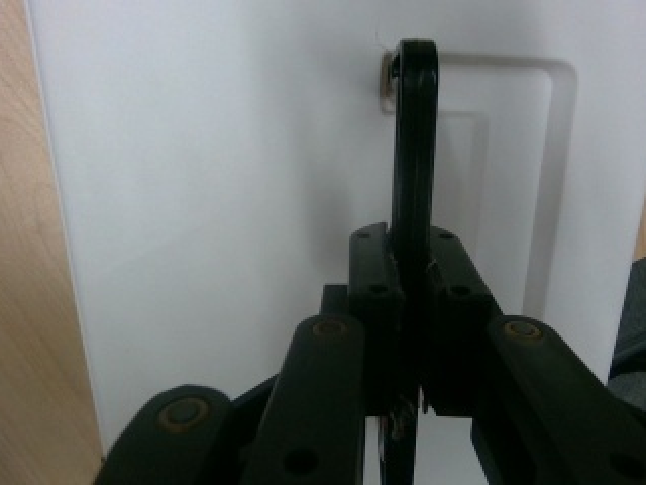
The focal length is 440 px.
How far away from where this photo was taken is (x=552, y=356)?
64 millimetres

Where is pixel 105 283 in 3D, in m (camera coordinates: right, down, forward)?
(-0.099, 0.019, 0.210)

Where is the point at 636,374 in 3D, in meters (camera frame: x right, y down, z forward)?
(0.825, 0.348, 1.087)

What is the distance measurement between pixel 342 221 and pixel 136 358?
12.1 cm

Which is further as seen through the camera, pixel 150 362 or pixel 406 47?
pixel 150 362

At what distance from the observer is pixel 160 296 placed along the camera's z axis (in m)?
0.211

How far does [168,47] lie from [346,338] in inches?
6.22

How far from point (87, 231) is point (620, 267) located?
25.9 cm

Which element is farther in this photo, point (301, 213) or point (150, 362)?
point (150, 362)

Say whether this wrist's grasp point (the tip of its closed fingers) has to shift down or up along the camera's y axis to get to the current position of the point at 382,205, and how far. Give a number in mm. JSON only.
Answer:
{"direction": "up", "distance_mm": 23}

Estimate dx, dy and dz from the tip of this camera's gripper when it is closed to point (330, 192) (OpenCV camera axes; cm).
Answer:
(-1.4, -2.9, 8.6)

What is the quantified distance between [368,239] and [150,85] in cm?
12.9

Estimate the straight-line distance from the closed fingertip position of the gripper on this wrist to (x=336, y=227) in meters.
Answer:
0.092

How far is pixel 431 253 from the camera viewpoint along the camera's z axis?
93mm

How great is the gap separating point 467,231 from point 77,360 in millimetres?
201

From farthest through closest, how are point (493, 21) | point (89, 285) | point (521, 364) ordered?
point (89, 285) → point (493, 21) → point (521, 364)

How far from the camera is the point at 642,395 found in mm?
1111

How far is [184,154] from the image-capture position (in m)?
0.192

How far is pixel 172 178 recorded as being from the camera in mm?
195

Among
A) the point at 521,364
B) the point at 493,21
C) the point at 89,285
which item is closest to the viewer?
the point at 521,364

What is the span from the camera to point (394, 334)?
7.9 centimetres

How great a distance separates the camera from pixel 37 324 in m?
0.215

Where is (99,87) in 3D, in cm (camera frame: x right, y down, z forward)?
(-9.1, -6.3, 18.5)

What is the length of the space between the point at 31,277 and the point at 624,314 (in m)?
1.251

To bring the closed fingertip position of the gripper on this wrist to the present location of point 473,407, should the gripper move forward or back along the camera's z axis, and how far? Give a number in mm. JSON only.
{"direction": "back", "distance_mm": 32}

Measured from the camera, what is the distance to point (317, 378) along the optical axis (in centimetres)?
6.3

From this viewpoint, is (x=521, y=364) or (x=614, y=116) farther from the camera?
(x=614, y=116)
